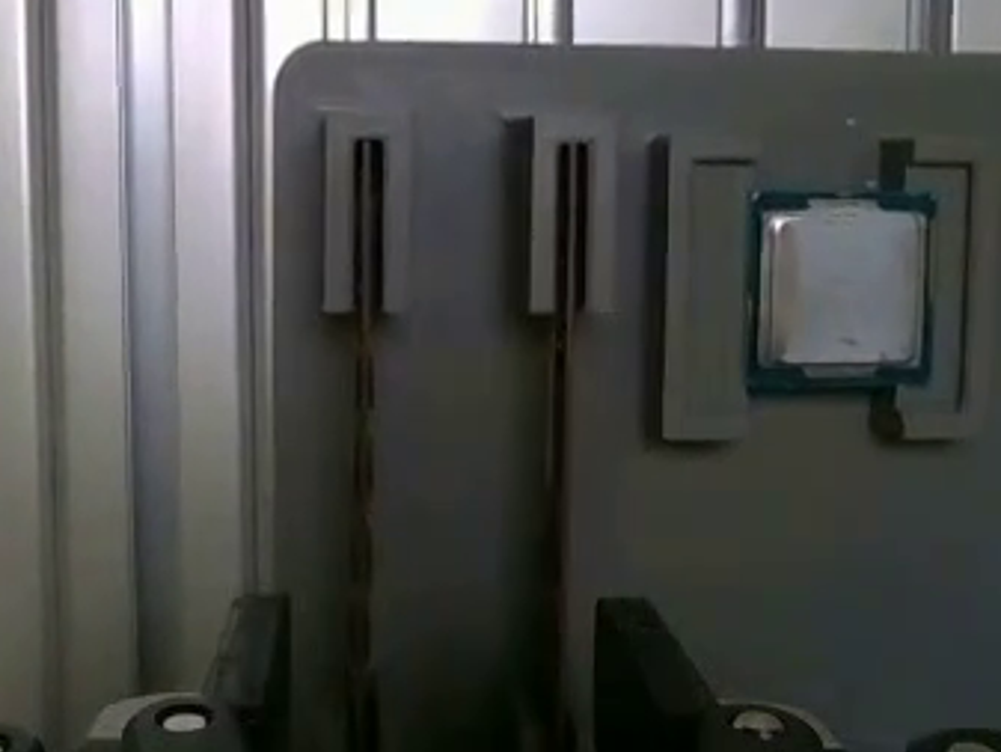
check: width of the square silver processor chip < 5 centimetres?
A: No B: Yes
Answer: B: Yes
What's the depth of the square silver processor chip in this frame?
A: 21.8 centimetres B: 42.3 centimetres
Answer: A: 21.8 centimetres
Next, the distance between the grey holder tray at (856, 557) and the square silver processor chip at (845, 260).
A: 6.2 centimetres B: 3.0 centimetres
Answer: A: 6.2 centimetres
